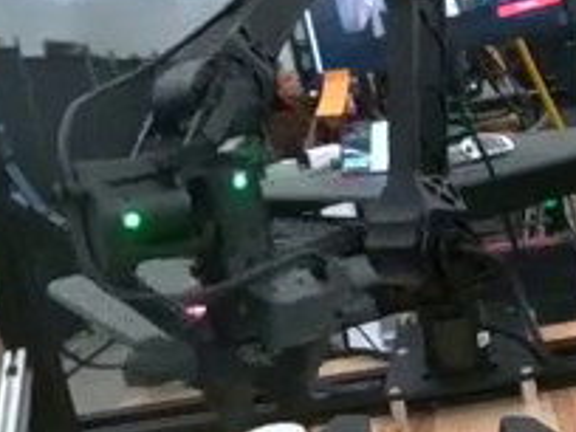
**The point at (x=252, y=382) is how far from the camera?
(a) 8 centimetres
(b) 16 centimetres
(c) 62 centimetres
(d) 31 centimetres**
c

**The point at (x=360, y=345) is how far from the camera?
(a) 195 centimetres
(b) 408 centimetres
(c) 94 centimetres**
c

**The point at (x=424, y=402) is how far from the camera?
(a) 38 centimetres
(b) 74 centimetres**
b

**The point at (x=557, y=153) is how far from the camera?
(a) 229 centimetres
(b) 60 centimetres
(c) 117 centimetres
(d) 30 centimetres**
c

**The point at (x=72, y=60) is how far from the camera?
(a) 217 centimetres
(b) 475 centimetres**
b

**The point at (x=66, y=424) is how far from the camera?
(a) 43 centimetres
(b) 81 centimetres**
b

